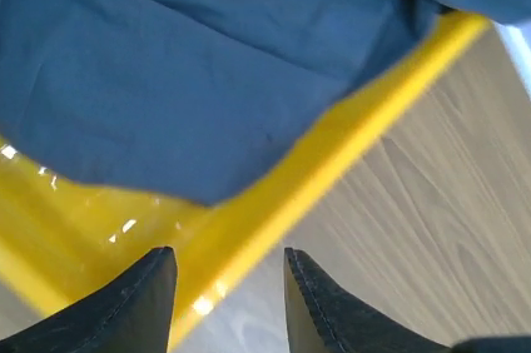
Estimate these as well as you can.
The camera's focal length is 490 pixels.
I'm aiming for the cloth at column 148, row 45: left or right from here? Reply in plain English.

With respect to the fingers, the cloth at column 148, row 45 is located on the left.

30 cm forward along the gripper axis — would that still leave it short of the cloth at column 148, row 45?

No.

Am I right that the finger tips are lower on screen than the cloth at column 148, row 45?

Yes.

